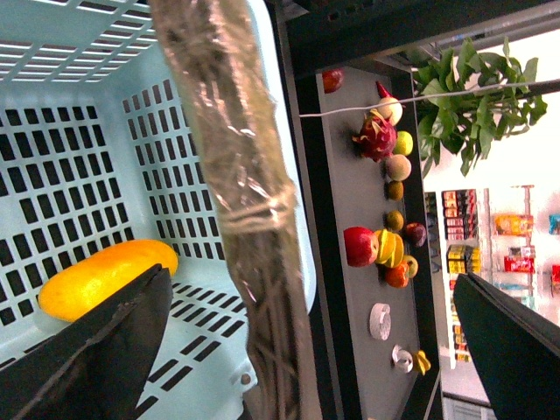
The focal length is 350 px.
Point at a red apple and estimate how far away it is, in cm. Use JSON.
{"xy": [360, 241], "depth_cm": 81.2}
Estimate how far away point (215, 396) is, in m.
0.21
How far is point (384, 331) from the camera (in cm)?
102.9
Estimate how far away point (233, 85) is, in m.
0.07
